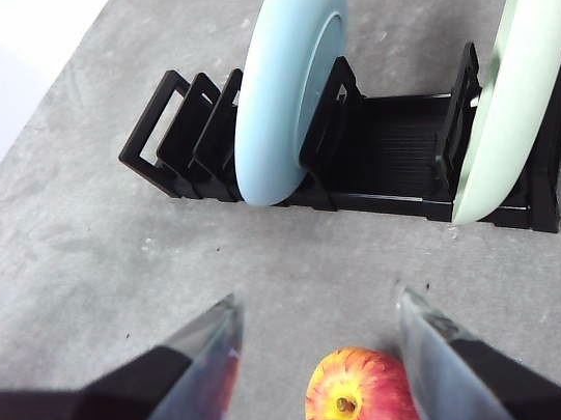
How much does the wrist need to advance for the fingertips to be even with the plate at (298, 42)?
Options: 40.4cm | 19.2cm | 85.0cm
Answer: 19.2cm
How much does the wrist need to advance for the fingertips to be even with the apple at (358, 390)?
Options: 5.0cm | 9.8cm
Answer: 9.8cm
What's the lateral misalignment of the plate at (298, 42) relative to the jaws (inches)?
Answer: 0.6in left
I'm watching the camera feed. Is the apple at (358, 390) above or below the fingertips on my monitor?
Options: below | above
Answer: below
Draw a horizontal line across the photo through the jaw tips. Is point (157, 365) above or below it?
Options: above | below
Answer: below
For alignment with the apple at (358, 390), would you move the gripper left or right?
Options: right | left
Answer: right
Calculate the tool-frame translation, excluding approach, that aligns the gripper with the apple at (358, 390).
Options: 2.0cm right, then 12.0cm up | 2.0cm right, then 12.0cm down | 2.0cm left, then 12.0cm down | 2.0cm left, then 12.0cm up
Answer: 2.0cm right, then 12.0cm down
